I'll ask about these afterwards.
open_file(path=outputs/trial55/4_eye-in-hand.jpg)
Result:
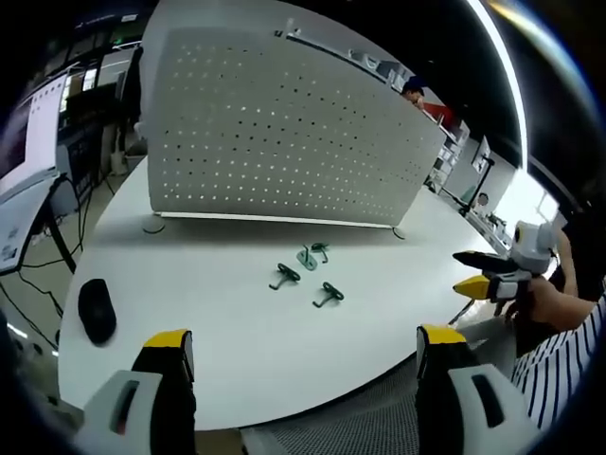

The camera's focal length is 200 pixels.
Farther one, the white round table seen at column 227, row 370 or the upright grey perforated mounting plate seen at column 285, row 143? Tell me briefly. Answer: The upright grey perforated mounting plate.
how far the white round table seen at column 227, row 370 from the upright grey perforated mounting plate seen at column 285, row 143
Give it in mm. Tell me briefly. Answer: It comes to 374 mm.
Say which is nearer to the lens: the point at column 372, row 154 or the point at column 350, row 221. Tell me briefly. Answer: It's the point at column 372, row 154.
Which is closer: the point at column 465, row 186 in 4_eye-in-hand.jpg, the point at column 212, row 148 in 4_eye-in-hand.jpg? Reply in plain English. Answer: The point at column 212, row 148 in 4_eye-in-hand.jpg, by the look of it.
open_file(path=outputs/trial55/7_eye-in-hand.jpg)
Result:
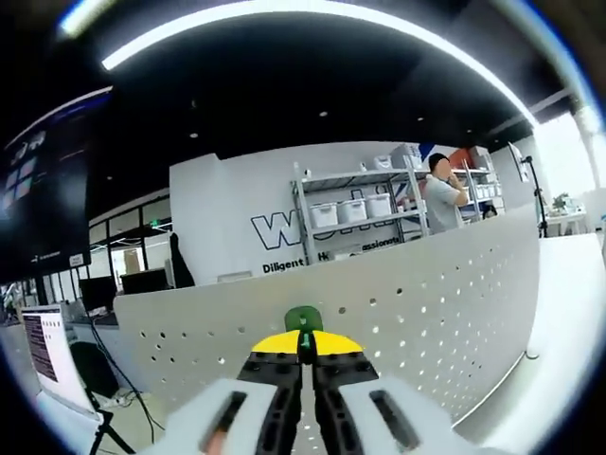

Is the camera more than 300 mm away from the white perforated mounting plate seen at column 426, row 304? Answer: No.
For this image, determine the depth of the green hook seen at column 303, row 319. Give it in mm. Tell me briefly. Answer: Maybe 118 mm.
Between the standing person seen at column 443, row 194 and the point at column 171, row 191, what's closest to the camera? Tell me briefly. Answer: The standing person seen at column 443, row 194, it seems.
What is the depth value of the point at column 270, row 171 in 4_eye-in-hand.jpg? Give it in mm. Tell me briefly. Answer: Approximately 373 mm.
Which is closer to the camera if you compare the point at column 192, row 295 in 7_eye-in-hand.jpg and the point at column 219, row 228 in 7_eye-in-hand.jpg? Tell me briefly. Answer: Pretty sure it's the point at column 192, row 295 in 7_eye-in-hand.jpg.
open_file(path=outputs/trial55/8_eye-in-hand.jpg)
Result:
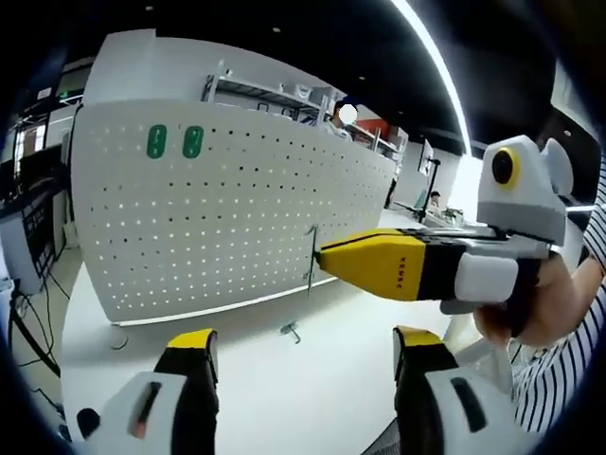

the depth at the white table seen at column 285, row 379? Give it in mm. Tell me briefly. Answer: Somewhere near 268 mm.
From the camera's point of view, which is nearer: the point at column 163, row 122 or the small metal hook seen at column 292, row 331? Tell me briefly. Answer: The point at column 163, row 122 sits closer.
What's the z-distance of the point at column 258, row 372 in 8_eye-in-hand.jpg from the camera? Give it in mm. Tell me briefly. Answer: Somewhere near 268 mm.
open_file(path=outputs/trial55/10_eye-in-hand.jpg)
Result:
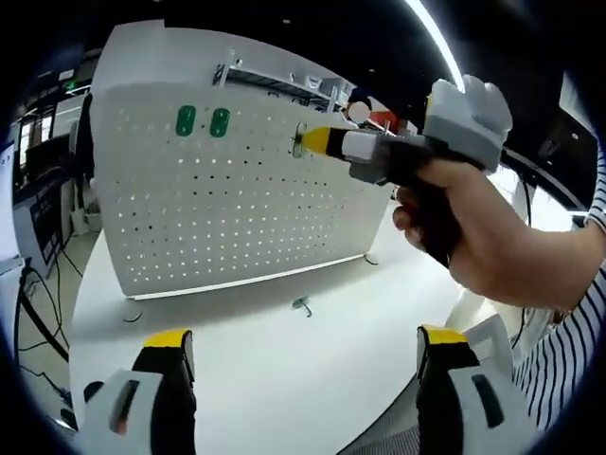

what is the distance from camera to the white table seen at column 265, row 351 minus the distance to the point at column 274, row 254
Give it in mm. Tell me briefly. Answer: That's about -145 mm.
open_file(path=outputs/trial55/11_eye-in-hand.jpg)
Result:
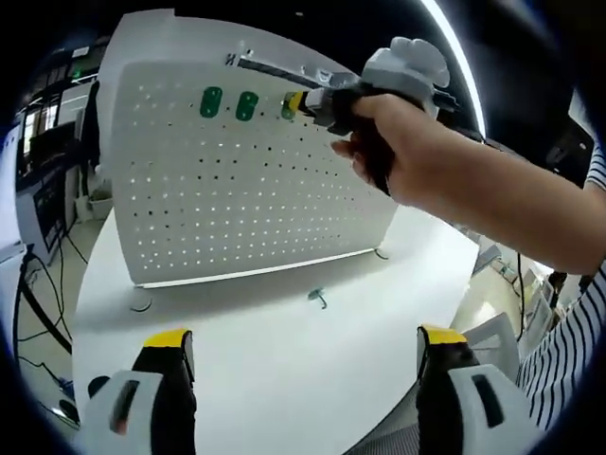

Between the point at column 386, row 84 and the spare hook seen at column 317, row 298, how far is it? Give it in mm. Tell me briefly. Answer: That's roughly 384 mm.
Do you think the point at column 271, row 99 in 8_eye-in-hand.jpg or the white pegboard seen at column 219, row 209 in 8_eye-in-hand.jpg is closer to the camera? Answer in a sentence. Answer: That would be the white pegboard seen at column 219, row 209 in 8_eye-in-hand.jpg.
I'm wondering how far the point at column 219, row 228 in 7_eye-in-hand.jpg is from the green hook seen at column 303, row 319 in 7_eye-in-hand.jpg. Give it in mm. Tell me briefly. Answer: That's roughly 2672 mm.
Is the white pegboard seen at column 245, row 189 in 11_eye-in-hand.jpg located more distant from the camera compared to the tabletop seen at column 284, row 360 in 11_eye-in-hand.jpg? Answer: Yes.
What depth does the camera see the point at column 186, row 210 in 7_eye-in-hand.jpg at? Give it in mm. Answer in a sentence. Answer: The point at column 186, row 210 in 7_eye-in-hand.jpg sits about 2454 mm away.
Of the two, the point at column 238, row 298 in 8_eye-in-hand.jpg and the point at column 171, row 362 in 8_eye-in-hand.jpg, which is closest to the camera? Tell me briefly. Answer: The point at column 171, row 362 in 8_eye-in-hand.jpg is closer.
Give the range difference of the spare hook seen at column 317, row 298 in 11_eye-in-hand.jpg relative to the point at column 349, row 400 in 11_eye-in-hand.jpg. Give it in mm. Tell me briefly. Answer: About 184 mm.
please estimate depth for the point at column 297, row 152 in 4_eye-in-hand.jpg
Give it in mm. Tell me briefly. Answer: Somewhere near 366 mm.
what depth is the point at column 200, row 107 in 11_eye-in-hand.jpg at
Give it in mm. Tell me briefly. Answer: It's about 197 mm away.
